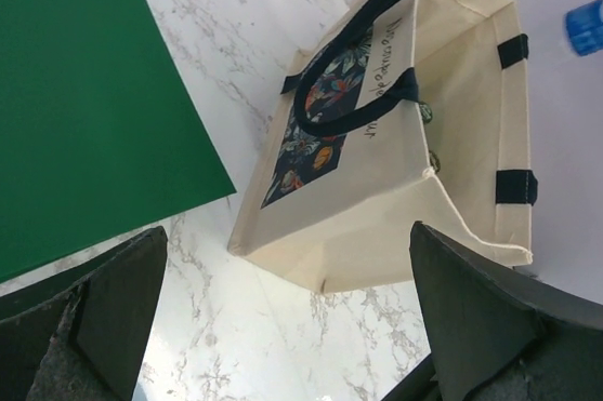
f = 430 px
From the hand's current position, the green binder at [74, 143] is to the left.
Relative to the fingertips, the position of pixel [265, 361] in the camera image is lower.
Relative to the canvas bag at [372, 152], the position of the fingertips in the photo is lower.
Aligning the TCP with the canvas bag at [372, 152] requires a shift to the right.
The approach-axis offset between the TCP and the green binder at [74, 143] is 17 centimeters.
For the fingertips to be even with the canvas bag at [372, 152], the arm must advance 16 centimeters.
